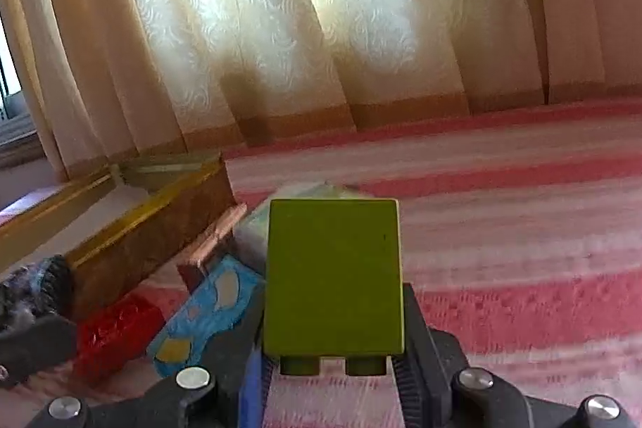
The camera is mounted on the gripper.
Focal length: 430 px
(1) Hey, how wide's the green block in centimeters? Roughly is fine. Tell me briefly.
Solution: Side to side, the width of the green block is about 3cm.
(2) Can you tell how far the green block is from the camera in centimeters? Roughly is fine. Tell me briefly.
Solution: In camera coordinates, the green block has a depth of 10cm.
